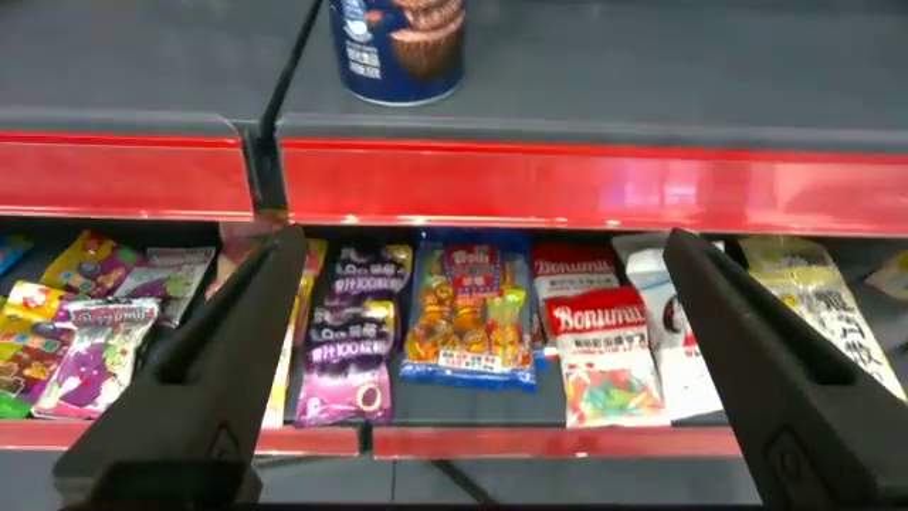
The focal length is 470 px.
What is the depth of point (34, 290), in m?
0.578
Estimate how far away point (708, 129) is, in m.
0.209
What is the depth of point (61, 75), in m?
0.233
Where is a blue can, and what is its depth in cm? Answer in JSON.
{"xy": [399, 36], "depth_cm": 19.7}
